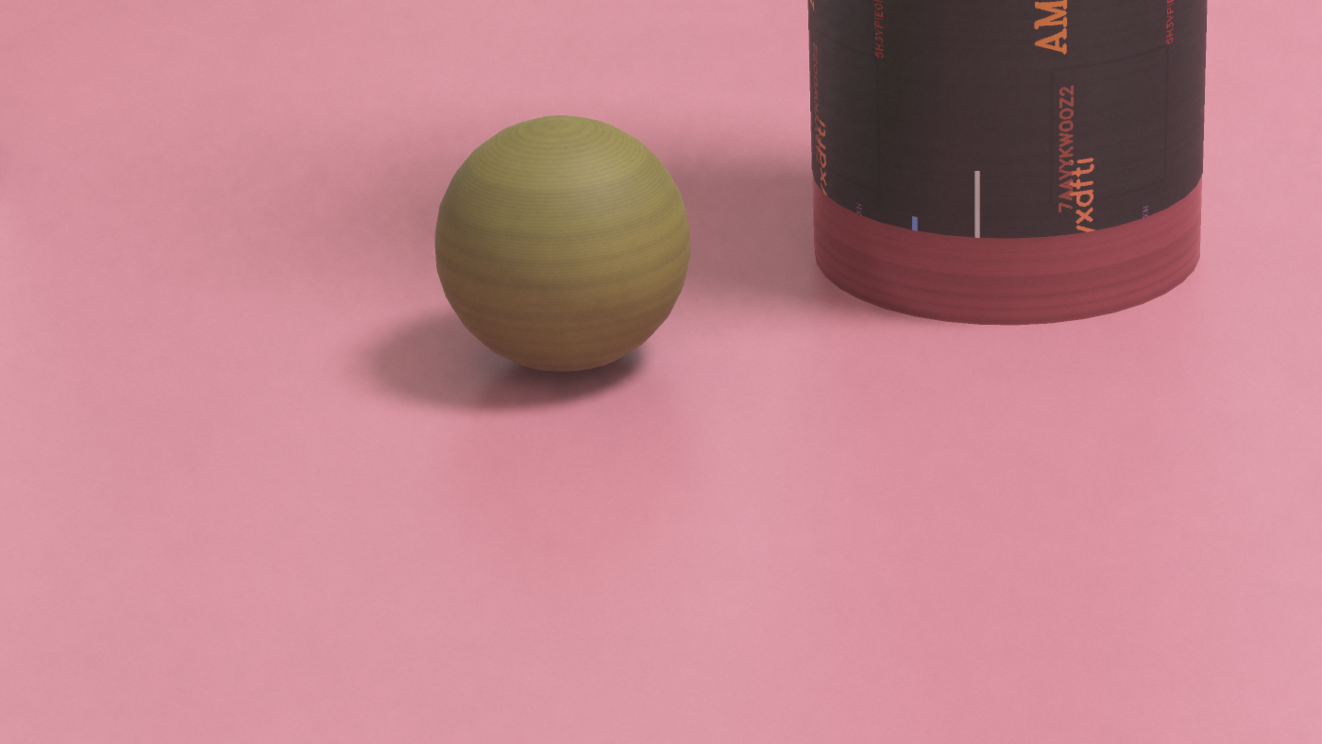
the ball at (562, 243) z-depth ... 52 centimetres
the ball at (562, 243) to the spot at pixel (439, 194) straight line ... 10 centimetres
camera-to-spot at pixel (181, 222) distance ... 61 centimetres
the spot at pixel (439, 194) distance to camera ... 62 centimetres
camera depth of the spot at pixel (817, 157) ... 57 centimetres
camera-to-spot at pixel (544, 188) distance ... 52 centimetres
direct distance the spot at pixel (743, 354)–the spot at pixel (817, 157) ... 4 centimetres
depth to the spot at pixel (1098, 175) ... 55 centimetres
